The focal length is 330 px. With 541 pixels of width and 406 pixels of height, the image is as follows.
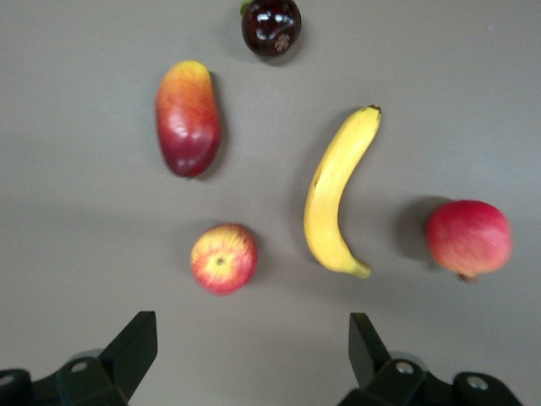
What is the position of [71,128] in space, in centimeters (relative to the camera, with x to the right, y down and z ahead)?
(-24.2, -9.4, 38.9)

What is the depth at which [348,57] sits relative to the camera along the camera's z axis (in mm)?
360

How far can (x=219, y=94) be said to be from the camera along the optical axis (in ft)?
1.230

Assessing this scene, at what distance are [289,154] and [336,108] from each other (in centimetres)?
7.3

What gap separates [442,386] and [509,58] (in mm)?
385

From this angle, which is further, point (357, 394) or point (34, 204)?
point (34, 204)

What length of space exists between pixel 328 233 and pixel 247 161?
0.412ft

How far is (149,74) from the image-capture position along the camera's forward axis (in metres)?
0.376

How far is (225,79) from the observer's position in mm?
372

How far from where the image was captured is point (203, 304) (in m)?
0.412

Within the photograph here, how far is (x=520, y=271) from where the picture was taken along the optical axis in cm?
38.1

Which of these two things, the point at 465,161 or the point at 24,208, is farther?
the point at 24,208

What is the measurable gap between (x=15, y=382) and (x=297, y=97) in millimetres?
341

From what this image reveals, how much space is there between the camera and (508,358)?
1.301ft

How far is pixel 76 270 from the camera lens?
1.360 ft

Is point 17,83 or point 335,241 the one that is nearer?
point 335,241

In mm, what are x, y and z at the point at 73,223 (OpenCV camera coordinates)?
(-250, 21, 406)

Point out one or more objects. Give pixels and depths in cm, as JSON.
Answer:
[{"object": "yellow banana", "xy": [338, 194], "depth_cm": 34.7}, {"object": "apple", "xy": [223, 259], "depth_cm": 33.8}]
